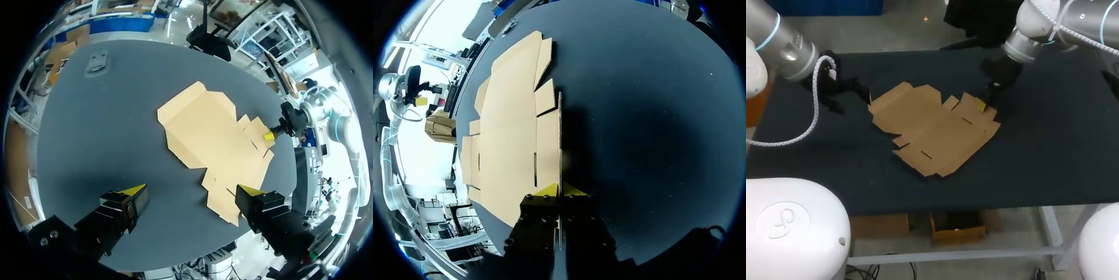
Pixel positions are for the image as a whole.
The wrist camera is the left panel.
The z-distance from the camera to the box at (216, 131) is 33.2 cm.
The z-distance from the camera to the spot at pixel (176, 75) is 32.2 cm.
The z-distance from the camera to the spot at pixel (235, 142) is 35.7 cm.
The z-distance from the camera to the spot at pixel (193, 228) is 24.5 cm.
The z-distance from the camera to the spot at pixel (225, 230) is 27.8 cm.
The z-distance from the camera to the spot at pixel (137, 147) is 23.6 cm.
